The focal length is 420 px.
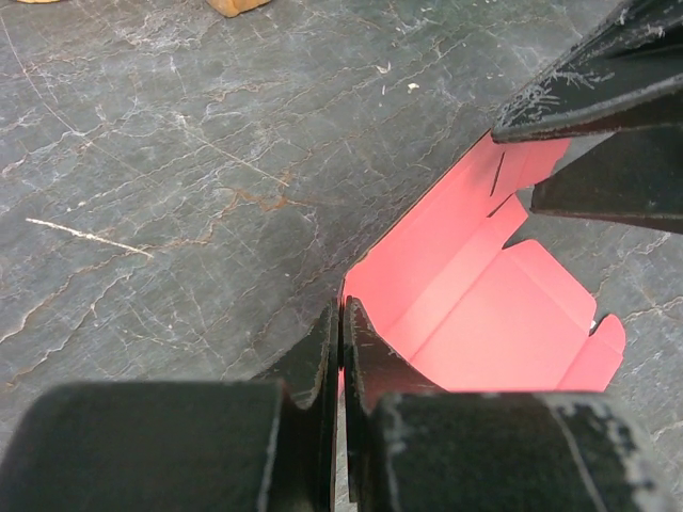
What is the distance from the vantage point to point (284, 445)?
3.9 centimetres

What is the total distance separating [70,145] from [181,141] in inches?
2.43

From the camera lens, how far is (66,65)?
0.26m

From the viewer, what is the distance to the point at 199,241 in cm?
24.0

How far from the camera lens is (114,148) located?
9.69 inches

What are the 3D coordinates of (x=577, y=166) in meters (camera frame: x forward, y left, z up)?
(0.172, -0.095, 0.037)

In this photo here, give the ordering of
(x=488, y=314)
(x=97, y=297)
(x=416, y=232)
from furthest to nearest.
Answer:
(x=488, y=314), (x=97, y=297), (x=416, y=232)

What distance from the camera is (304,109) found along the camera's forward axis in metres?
0.28

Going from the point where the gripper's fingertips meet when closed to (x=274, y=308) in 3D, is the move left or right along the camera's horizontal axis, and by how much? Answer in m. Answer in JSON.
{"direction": "left", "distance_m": 0.039}

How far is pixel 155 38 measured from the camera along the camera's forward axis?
273 mm

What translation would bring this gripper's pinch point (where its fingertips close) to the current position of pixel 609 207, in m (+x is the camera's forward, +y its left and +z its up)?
(0.009, -0.102, 0.038)

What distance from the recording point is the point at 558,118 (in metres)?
0.12

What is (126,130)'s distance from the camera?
251 mm

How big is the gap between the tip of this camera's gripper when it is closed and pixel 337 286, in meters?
0.10

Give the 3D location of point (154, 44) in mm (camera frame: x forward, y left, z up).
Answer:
(272, 127, 139)

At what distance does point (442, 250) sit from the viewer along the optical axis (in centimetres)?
23.5

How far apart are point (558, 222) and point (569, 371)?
0.10 m

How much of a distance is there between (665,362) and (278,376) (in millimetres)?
298

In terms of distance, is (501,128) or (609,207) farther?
(609,207)

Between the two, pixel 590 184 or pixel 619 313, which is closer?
pixel 590 184

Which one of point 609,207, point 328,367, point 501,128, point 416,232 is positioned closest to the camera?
point 328,367

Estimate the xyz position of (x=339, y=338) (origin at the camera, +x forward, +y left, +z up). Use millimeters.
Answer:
(114, 2, -22)

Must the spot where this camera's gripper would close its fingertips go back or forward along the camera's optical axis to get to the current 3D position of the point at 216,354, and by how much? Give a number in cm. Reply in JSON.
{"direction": "forward", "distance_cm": 7.5}

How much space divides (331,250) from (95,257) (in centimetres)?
13.1

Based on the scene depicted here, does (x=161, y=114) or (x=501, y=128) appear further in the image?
(x=161, y=114)

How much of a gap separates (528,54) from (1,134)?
14.46 inches

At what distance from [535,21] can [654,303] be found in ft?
0.79
